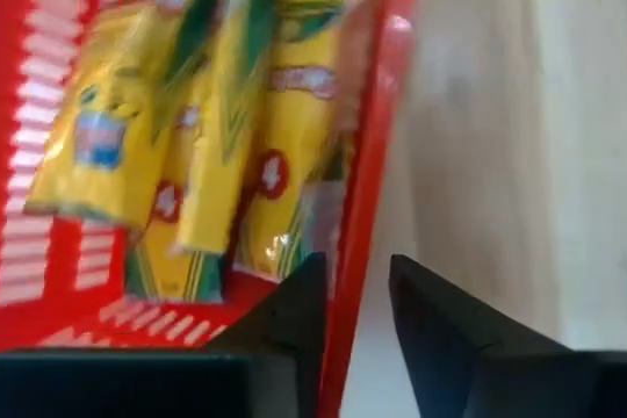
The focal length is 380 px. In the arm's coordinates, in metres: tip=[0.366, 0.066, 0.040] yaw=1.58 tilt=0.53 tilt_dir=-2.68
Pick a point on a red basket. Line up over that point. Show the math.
Red basket: pixel (37, 286)
Where the gripper would land: (371, 274)
Error right in the image ≈ -0.112 m
Error up in the image ≈ -0.003 m
Image right, in the arm's axes = (cos(yaw), sin(yaw)) = (cos(1.58), sin(1.58)) = (-0.009, 1.000)
Image up, in the arm's axes = (-sin(yaw), cos(yaw)) = (-1.000, -0.009)
Move = error right × image right + error up × image up = -0.112 × (-0.009, 1.000) + (-0.003) × (-1.000, -0.009) = (0.004, -0.112) m
Target = tip + move = (0.366, 0.066) + (0.004, -0.112) = (0.370, -0.046) m
Length of the move = √(0.004² + (-0.112)²) = 0.112 m
Lined up before the move (within 0.02 m)? 0.112 ≥ 0.02, so no
